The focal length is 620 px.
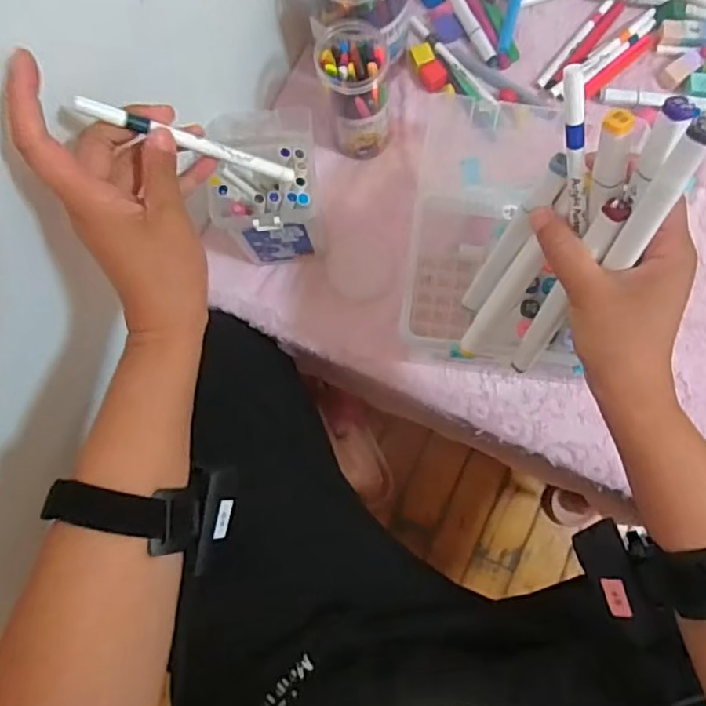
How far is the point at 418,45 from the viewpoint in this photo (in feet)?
2.047

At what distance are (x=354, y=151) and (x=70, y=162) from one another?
32.8 centimetres

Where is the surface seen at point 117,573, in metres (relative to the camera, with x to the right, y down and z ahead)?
(-0.122, 0.115, 0.341)

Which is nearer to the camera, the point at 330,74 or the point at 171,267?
the point at 171,267

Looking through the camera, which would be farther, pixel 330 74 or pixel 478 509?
pixel 478 509

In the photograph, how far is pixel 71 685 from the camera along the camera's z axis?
316 mm

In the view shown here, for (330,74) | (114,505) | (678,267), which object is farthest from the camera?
(330,74)

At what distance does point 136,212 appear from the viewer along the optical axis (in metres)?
0.355

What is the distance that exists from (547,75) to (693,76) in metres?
0.147

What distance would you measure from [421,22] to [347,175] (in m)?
0.184

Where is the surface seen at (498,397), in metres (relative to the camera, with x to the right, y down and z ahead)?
(0.138, 0.041, 0.575)

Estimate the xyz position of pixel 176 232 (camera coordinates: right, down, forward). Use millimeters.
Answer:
(-100, -70, 368)

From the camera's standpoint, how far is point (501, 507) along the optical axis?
102.6 centimetres

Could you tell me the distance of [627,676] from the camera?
1.422 ft

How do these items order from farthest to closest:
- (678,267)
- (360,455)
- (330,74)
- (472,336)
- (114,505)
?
(360,455) → (330,74) → (472,336) → (114,505) → (678,267)

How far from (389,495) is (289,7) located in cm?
70.8

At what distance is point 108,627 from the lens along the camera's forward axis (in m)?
0.332

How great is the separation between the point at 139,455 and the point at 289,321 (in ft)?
0.890

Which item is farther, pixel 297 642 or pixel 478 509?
pixel 478 509

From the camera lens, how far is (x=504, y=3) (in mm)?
633

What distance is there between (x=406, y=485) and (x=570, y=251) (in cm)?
76.2

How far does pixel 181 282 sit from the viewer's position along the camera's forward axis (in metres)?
0.374

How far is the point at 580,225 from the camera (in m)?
0.334
